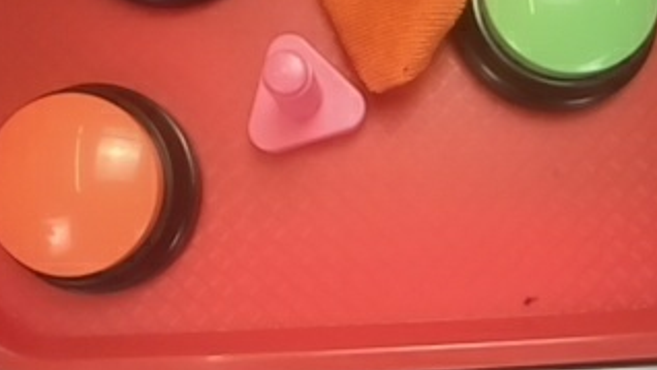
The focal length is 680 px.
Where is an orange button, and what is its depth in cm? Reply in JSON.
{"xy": [71, 170], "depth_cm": 25.8}
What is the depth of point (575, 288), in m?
0.290
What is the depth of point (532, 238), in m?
0.290
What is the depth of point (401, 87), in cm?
29.0
